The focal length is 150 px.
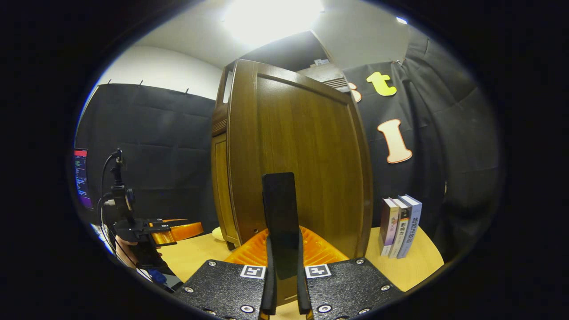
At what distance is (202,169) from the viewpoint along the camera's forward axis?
44.73 inches

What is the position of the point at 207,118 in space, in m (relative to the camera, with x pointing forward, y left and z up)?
(1.248, 0.805, 0.521)

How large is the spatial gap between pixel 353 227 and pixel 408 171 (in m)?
0.67

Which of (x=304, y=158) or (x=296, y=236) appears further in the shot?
(x=304, y=158)

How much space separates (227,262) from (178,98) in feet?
5.32

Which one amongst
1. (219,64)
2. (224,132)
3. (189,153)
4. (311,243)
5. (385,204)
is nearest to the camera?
(311,243)

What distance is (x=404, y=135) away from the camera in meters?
0.63

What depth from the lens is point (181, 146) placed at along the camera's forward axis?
100.8cm

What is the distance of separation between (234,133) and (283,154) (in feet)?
0.23

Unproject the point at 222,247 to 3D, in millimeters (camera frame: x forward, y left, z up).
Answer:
(524, 302, -456)

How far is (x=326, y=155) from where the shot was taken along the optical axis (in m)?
0.23

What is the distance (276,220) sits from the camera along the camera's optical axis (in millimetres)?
118

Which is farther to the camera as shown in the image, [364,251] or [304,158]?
[364,251]

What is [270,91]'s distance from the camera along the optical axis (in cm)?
18.9

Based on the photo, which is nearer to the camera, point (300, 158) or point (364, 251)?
point (300, 158)

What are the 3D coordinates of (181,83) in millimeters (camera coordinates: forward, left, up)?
(1068, 1222, 1065)

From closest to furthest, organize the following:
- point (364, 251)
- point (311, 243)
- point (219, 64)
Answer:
point (311, 243)
point (364, 251)
point (219, 64)

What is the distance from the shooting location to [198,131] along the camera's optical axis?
1158 mm

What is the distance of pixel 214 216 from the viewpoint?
109.2 centimetres

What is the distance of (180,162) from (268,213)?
49.53 inches

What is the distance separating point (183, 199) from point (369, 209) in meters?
1.30

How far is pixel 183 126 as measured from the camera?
3.409ft

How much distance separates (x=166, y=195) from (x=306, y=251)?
127.9 centimetres
